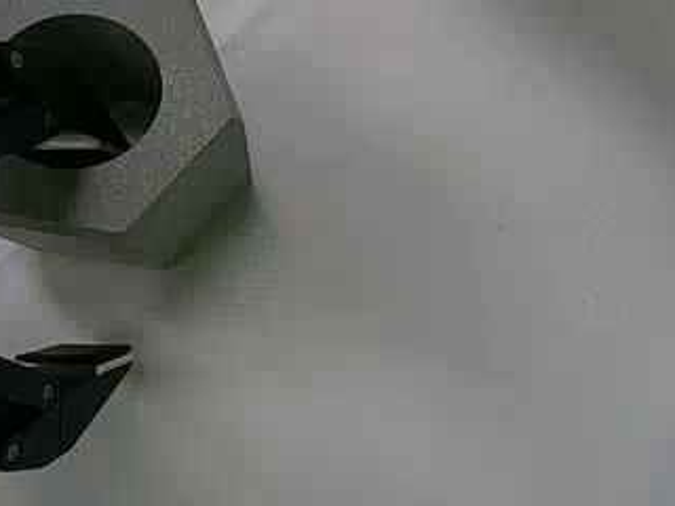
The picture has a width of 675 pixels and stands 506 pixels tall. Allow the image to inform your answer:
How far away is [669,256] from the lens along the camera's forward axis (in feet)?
0.694

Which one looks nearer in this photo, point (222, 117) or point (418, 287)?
point (222, 117)

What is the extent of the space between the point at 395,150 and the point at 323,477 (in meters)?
0.146

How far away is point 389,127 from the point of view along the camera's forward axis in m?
0.218

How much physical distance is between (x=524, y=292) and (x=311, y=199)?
0.103 metres

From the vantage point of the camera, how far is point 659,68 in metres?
0.233

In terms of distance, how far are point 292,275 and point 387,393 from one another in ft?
0.211

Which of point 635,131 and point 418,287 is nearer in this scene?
point 418,287

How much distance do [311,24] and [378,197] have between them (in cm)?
9.6

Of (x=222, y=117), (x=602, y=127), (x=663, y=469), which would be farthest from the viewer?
(x=602, y=127)

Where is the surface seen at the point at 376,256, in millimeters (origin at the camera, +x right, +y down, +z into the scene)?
(17, 1, 203)

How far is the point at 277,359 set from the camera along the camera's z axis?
191 millimetres

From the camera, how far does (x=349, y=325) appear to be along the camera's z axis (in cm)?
19.6

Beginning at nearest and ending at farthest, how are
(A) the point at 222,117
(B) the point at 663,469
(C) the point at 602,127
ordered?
(A) the point at 222,117 → (B) the point at 663,469 → (C) the point at 602,127

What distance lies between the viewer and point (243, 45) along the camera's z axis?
0.733ft

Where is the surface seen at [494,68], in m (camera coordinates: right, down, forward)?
(0.077, -0.091, 0.227)

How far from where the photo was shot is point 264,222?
0.671 ft

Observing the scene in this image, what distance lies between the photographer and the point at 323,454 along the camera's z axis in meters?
0.184

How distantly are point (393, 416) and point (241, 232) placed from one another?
10.2 cm

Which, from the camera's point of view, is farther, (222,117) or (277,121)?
(277,121)

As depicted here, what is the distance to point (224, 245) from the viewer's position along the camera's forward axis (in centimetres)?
20.2

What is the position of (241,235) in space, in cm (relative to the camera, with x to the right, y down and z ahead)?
(-4.3, -0.8, 20.3)
